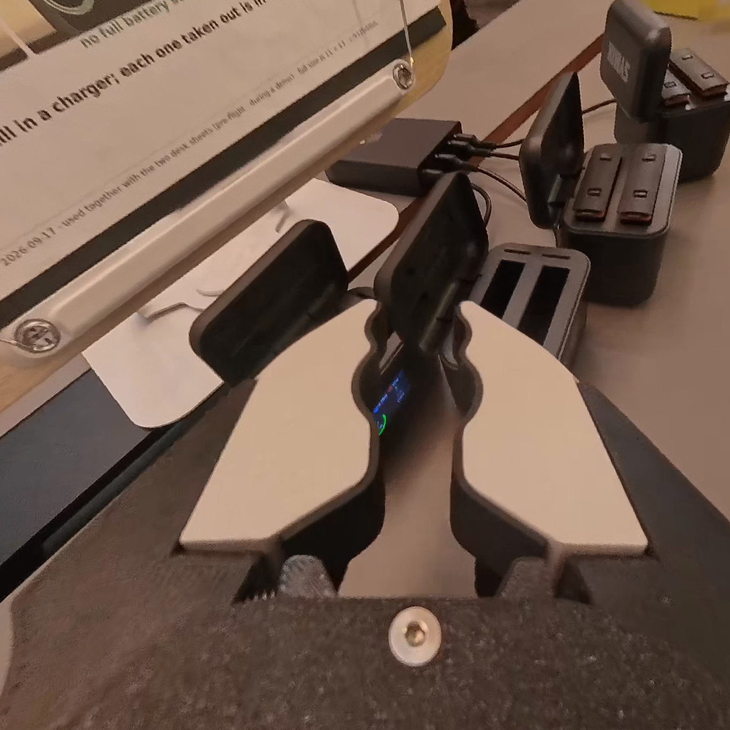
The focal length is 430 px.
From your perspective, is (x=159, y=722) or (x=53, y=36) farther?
(x=53, y=36)

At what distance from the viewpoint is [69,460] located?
28.2 cm

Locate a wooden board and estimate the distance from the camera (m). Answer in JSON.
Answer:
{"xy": [429, 61], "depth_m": 0.230}

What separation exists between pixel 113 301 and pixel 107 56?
0.092 meters

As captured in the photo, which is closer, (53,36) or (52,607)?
(52,607)

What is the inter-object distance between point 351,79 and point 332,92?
0.045ft

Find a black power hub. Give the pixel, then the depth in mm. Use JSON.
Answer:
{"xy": [398, 157], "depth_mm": 320}

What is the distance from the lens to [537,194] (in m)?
0.182

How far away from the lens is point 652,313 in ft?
0.662

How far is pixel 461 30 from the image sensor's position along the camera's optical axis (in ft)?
6.675

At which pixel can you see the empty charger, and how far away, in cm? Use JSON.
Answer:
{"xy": [532, 291], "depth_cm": 17.5}

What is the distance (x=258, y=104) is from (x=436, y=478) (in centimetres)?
18.5

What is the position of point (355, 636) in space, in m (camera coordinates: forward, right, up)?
(0.052, 0.000, -0.030)

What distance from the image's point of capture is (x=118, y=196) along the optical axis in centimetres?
17.7

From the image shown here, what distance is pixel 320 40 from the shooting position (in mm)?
200

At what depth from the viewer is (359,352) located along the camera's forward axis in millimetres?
103

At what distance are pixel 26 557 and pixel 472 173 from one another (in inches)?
14.35

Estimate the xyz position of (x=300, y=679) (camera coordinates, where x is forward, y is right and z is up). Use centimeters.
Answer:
(4.9, -0.6, -3.3)

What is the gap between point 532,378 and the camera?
0.091 metres
